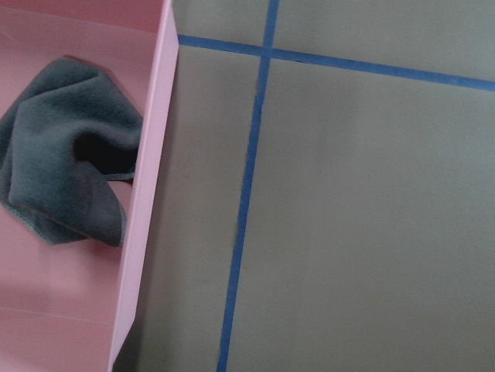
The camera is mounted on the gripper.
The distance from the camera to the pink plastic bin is thirty-seven centimetres.
